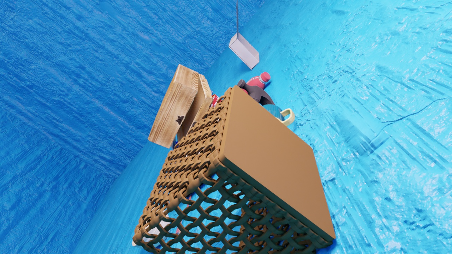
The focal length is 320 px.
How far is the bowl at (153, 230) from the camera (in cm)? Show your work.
Edge pixels: (131, 244), (168, 216)
Actual size across the line of sight: about 15.4 cm
Size in the image = sqrt((168 - 131)^2 + (244 - 216)^2) = 46 px
Depth = focal length * actual size / size in the image = 320 * 15.4 / 46 = 107.1 cm
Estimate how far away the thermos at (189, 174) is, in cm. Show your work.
Edge pixels: (209, 156), (169, 197)
Actual size across the line of sight: about 19.5 cm
Size in the image = sqrt((209 - 169)^2 + (197 - 156)^2) = 57 px
Depth = focal length * actual size / size in the image = 320 * 19.5 / 57 = 109.5 cm
